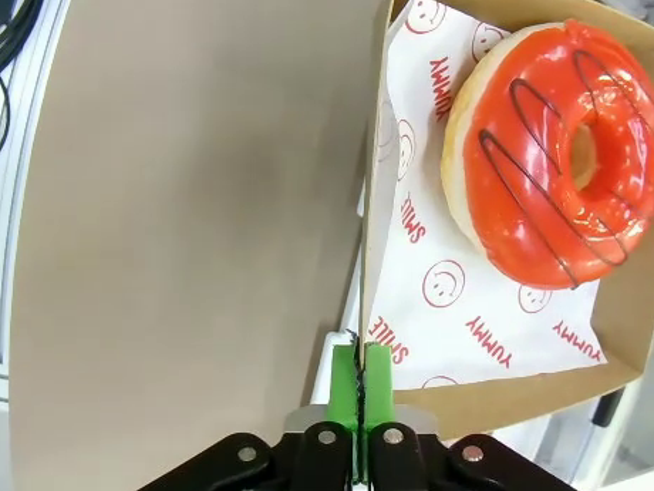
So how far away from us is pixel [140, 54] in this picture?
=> That's 33.9 cm.
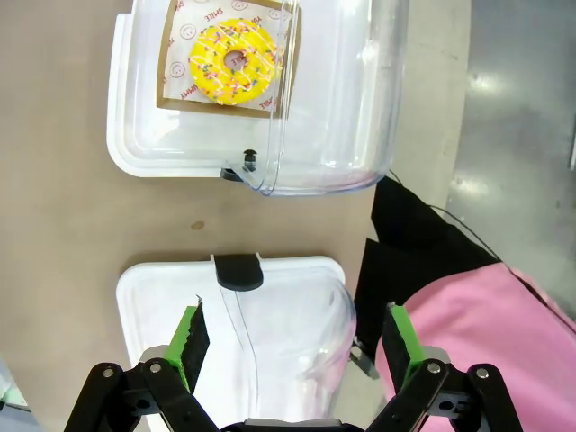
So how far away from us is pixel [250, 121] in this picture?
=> That's 35.6 cm.
